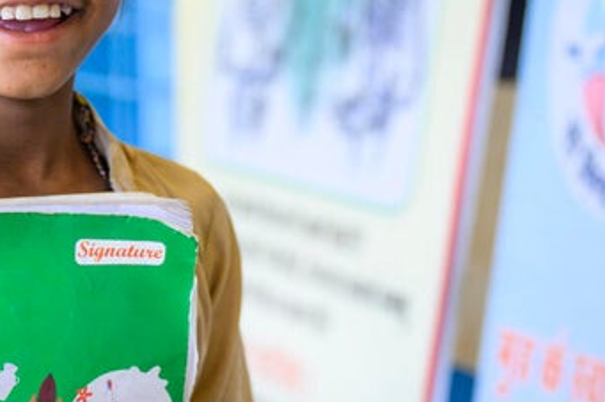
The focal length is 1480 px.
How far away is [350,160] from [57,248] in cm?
128

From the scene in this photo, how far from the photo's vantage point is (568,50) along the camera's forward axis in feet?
6.24

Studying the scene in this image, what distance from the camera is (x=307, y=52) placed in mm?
2343

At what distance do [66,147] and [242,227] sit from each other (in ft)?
4.41

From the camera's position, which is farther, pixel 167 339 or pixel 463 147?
pixel 463 147

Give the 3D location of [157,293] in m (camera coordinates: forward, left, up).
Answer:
(1.04, 0.10, -0.06)

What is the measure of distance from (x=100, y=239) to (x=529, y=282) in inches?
40.3

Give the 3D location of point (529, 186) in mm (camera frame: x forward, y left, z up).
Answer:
(1949, -297, 19)

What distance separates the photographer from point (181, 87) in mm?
3022

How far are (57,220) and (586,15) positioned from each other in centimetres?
105

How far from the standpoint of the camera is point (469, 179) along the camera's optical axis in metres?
2.05

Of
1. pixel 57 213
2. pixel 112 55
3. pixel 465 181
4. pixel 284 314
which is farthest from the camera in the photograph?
pixel 112 55

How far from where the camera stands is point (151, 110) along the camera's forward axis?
3469 mm

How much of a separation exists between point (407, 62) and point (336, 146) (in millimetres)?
197

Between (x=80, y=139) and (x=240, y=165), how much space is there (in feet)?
4.31

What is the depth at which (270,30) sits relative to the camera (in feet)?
7.95

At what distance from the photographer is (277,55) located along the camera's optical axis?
2408mm

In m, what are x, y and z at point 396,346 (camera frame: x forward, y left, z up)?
(2.16, -0.14, -0.21)

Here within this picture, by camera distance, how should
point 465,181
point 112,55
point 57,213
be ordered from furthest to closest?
point 112,55
point 465,181
point 57,213

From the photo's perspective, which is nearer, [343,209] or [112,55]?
[343,209]

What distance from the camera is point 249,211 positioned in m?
2.48

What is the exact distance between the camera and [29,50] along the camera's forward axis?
103 centimetres

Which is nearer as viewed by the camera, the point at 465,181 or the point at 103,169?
the point at 103,169
